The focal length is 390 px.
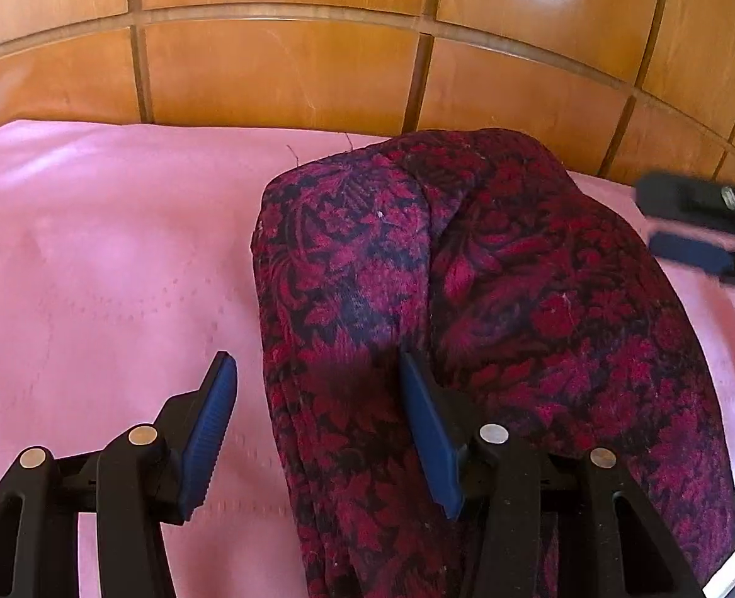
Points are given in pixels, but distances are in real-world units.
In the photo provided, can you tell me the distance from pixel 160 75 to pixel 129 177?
151 mm

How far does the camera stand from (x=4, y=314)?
18.3 cm

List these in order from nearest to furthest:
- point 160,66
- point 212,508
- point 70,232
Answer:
point 212,508, point 70,232, point 160,66

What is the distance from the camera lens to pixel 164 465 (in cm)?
7.1

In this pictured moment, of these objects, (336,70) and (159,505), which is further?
(336,70)

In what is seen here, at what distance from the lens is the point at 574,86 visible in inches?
15.76

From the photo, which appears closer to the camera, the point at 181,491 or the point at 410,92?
the point at 181,491

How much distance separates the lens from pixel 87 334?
0.20 meters

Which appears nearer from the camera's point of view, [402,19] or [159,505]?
[159,505]

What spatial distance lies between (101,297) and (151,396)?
8.4cm

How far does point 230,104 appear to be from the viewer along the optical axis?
1.255ft

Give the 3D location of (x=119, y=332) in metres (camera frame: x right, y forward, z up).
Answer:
(-0.150, 0.204, -0.024)

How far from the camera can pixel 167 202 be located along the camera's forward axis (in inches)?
11.05

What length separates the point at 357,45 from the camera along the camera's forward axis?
1.152 ft

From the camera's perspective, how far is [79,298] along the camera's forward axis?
0.21m

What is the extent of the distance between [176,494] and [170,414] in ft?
0.08

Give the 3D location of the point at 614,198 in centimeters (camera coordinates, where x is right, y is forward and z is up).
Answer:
(33.1, 43.0, 12.2)

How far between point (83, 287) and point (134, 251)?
4.7 centimetres

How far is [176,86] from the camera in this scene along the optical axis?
13.93 inches

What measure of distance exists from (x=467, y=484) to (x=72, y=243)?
301mm

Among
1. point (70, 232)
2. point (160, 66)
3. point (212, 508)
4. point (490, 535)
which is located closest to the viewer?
point (490, 535)

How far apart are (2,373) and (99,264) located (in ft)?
0.35

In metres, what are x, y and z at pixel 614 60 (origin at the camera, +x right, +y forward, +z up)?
(0.342, 0.370, 0.299)
